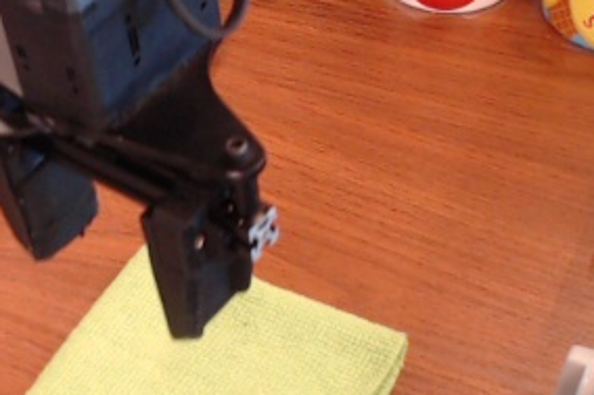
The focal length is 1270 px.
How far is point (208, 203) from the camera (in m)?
0.294
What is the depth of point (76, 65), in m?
0.285
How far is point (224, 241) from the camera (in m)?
0.301
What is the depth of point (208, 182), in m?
0.294
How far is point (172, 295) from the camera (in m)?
0.316
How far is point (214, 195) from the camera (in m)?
0.295
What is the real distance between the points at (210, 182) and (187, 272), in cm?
2.3
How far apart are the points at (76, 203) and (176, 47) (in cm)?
7.5
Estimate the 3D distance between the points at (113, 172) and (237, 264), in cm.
4.2
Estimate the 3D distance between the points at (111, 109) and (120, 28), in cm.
2.0
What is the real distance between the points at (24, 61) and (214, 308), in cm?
8.2
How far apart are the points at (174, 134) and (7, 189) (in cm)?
6.9
